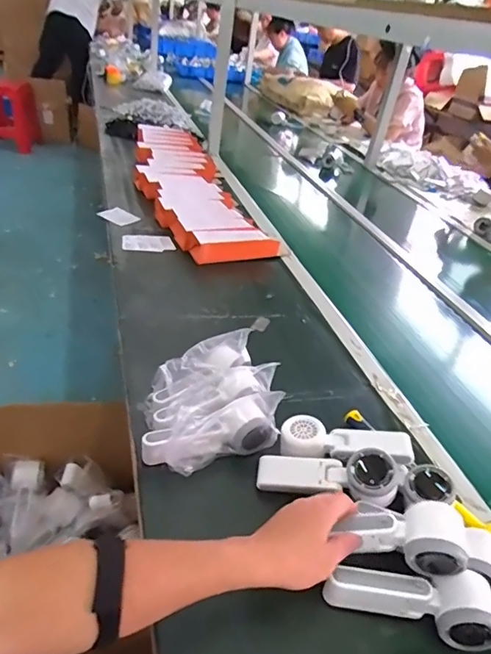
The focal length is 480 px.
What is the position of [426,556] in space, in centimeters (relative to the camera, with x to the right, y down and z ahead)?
(17.7, 22.5, 46.9)

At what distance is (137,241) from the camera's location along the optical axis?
1148mm

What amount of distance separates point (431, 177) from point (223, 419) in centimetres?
166.6

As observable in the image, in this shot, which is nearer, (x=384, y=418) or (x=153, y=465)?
(x=153, y=465)

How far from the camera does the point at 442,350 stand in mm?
2100

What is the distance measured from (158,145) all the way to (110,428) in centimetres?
110.7

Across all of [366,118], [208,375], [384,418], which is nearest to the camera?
[208,375]

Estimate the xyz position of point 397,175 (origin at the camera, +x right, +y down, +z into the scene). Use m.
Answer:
(0.607, -0.607, 1.915)

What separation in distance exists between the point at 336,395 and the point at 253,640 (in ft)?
1.293

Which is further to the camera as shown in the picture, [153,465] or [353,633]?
[153,465]

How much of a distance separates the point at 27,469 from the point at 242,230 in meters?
0.685

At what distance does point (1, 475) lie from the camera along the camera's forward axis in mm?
888

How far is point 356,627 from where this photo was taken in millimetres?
482

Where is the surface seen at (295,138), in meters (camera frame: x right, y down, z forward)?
(0.266, -1.012, 2.570)

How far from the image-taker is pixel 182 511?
22.91 inches

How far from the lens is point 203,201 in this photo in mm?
1268

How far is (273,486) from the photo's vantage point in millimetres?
596

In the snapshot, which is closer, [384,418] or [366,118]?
[384,418]

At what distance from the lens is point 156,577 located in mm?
400

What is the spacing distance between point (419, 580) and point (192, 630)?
0.761 feet

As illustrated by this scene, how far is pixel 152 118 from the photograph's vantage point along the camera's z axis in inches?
84.71

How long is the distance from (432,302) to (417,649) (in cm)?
178.4

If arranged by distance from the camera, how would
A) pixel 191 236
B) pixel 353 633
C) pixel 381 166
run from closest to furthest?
1. pixel 353 633
2. pixel 191 236
3. pixel 381 166
